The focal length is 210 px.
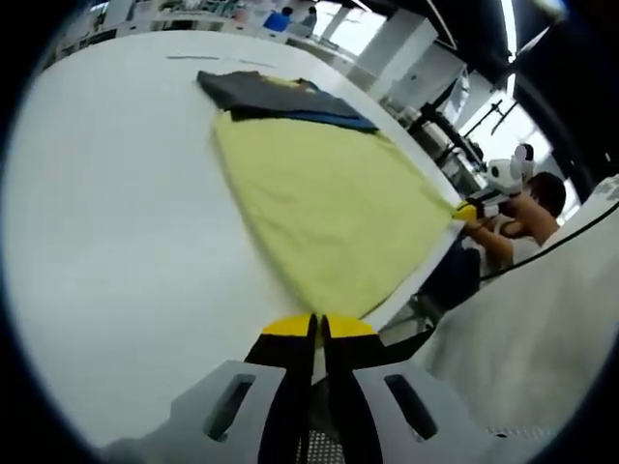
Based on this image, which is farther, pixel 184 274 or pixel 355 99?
pixel 355 99

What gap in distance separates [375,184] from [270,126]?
0.16m

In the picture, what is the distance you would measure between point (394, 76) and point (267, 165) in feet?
14.18

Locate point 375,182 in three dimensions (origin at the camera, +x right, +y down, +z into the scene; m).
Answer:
(0.081, -0.065, 0.276)

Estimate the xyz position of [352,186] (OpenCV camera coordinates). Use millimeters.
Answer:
(41, -52, 243)

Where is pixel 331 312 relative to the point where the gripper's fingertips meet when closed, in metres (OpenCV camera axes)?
(0.012, 0.010, 0.016)

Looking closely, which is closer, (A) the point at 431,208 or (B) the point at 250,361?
(B) the point at 250,361

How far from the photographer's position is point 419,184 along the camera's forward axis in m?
0.36

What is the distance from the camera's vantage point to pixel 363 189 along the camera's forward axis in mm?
249

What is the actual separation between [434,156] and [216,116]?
2.06 metres

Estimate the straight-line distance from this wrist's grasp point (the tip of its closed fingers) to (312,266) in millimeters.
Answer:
39

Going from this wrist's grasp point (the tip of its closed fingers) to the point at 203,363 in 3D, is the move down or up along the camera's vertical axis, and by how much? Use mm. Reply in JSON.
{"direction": "down", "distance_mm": 28}

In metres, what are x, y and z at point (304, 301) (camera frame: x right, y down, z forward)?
(-0.010, 0.051, 0.138)

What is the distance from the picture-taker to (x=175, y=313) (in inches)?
3.69

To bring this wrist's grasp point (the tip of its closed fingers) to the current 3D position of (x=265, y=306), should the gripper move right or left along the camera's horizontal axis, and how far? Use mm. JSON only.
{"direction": "left", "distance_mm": 32}

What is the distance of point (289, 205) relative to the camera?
0.586ft

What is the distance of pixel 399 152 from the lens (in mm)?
386

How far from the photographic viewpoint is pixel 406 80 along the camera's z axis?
3.39 metres

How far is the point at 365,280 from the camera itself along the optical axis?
173mm

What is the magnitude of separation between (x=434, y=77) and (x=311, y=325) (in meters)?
4.97

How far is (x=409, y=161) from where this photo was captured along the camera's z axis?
0.39 metres

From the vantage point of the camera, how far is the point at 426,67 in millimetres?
2947

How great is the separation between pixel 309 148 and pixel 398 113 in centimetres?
334.5

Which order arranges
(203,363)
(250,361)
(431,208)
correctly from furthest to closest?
(431,208) > (203,363) > (250,361)

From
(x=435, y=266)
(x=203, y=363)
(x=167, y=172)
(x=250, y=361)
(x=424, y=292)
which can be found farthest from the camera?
(x=424, y=292)

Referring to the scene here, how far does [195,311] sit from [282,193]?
122 millimetres

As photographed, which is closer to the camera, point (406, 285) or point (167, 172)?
point (167, 172)
